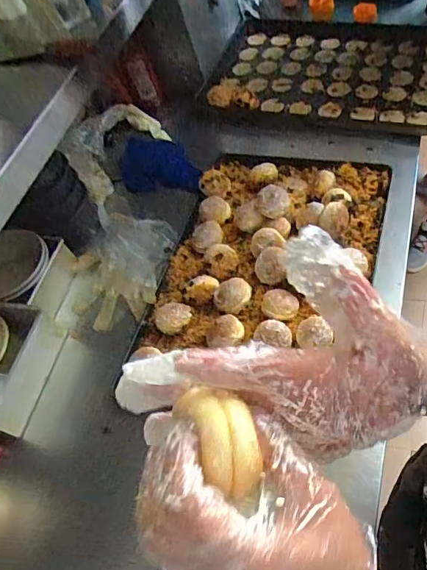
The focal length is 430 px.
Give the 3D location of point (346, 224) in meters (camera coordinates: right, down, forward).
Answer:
(0.263, -0.108, 0.820)

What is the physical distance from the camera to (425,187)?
6.325 ft

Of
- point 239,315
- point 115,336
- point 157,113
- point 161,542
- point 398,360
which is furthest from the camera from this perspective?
point 157,113

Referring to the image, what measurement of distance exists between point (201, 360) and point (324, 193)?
28.13 inches

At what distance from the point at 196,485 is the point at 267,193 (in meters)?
0.727

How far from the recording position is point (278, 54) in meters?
1.323

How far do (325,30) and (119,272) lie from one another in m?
0.931

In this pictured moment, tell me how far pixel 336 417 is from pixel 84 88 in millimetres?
1100

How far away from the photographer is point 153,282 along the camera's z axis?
88.3 centimetres

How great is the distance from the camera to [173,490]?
0.188m

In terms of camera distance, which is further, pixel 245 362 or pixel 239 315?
pixel 239 315

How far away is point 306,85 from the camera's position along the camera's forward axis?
1.205 m

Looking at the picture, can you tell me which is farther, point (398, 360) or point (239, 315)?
point (239, 315)

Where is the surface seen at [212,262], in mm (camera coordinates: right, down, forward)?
(13, -30, 835)

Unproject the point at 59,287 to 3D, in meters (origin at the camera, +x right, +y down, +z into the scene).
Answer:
(-0.248, 0.021, 0.879)

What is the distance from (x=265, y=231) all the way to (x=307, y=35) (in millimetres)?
785

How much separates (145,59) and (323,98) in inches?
16.30

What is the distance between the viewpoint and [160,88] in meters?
1.204

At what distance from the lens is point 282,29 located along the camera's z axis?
138.4 cm

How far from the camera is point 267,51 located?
4.367 feet

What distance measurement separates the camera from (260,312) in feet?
2.493

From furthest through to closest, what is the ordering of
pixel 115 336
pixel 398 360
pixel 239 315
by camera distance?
pixel 115 336 > pixel 239 315 > pixel 398 360
